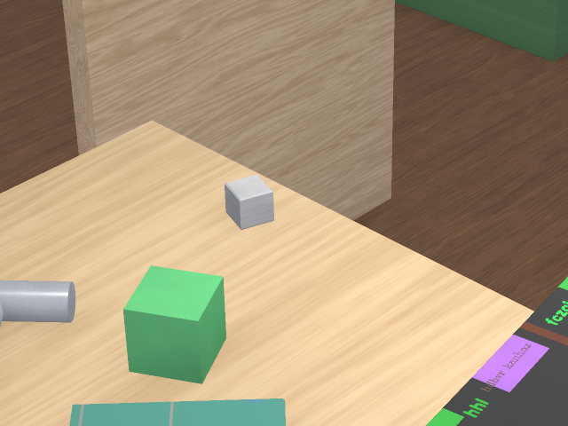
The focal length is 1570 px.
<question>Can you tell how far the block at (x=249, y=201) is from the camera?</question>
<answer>110.9 cm.</answer>
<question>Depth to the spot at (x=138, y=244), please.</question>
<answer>110.7 cm.</answer>
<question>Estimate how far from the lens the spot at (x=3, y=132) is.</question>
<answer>281.5 cm.</answer>
